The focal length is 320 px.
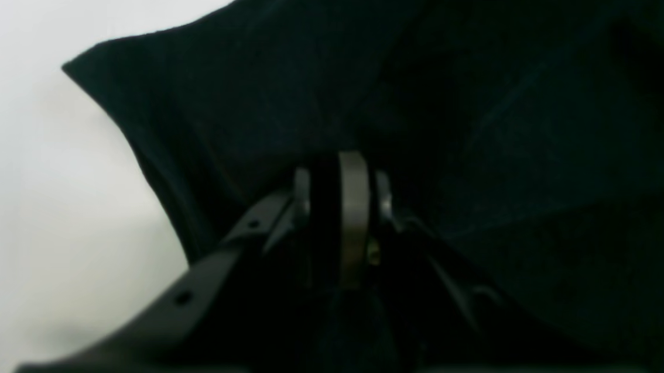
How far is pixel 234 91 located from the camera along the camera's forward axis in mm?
126

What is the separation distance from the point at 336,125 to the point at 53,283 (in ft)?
0.603

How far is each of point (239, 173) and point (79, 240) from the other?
113 mm

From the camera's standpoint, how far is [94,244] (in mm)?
169

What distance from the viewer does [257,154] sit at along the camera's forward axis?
12.7 cm

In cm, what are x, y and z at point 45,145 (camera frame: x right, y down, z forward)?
(-15.4, -2.2, 17.3)

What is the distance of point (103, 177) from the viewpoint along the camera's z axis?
0.541 feet

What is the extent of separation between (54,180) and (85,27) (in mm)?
82

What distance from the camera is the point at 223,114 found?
0.127 metres

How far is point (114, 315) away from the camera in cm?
16.8

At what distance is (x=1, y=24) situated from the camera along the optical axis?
171mm

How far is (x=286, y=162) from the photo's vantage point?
12.6 cm

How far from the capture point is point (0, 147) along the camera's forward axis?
0.584 feet

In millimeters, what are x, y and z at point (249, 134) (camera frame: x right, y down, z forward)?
(-33, -20, 127)

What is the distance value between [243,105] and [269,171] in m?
0.027

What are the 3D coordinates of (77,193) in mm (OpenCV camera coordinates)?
(-135, 4, 171)

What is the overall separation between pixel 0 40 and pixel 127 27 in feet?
0.279

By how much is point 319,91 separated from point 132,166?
102mm
